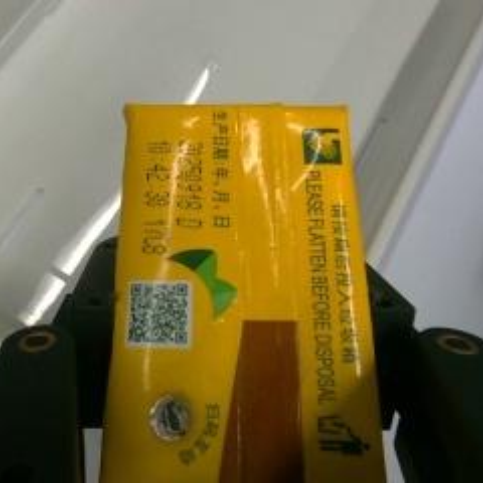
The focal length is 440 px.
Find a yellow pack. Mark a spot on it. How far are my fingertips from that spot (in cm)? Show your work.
Where the fingertips would meet: pixel (218, 270), depth: about 11.4 cm
Yellow pack: pixel (242, 391), depth: about 7.2 cm
Forward = object depth - fingertip depth = 7.2 - 11.4 = -4.2 cm
Right of the fingertips: about 0.1 cm
Down from the fingertips: about 1.7 cm
Straight-line distance = sqrt(forward^2 + right^2 + down^2) = sqrt((-4.2)^2 + 0.1^2 + 1.7^2) = 4.5 cm
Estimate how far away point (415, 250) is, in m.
0.194
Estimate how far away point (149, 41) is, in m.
0.222
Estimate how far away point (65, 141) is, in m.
0.206
